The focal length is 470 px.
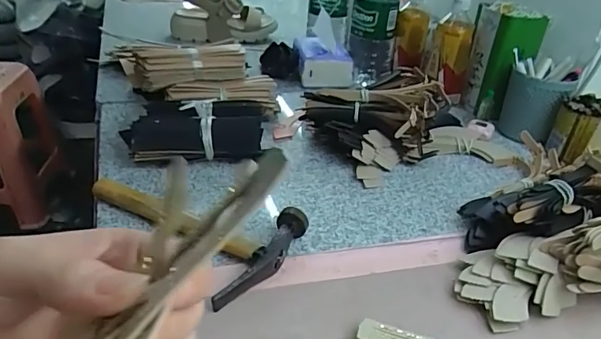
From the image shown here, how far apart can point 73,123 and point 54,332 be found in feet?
6.911

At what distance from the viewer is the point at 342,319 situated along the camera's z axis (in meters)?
0.406

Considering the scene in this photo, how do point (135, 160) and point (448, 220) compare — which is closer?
point (448, 220)

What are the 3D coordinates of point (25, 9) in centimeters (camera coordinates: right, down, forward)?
(-103.9, -60.5, 184.8)

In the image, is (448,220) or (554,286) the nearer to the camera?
(554,286)

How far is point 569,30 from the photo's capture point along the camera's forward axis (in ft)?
2.361

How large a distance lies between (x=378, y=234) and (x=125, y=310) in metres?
0.395

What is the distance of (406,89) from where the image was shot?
27.77 inches

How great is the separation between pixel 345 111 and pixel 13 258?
0.533 m

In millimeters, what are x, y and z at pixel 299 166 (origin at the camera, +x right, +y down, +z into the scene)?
(-1, -4, 636)

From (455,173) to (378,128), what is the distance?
0.404 ft

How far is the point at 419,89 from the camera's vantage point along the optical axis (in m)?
0.696

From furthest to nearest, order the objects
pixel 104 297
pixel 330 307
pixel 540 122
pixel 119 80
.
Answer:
1. pixel 119 80
2. pixel 540 122
3. pixel 330 307
4. pixel 104 297

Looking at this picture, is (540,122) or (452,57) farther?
(452,57)

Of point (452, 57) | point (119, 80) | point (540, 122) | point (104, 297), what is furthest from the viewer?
point (119, 80)

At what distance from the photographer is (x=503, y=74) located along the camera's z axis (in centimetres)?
74.6

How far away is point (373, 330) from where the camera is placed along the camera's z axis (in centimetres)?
38.9

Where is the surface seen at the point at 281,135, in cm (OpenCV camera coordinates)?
(-2.8, -5.2, 72.0)

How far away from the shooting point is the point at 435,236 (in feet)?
1.706

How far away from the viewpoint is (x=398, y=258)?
0.485 m

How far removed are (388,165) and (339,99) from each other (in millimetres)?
125

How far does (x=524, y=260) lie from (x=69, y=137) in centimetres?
210.4

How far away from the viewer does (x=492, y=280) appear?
43.9 centimetres
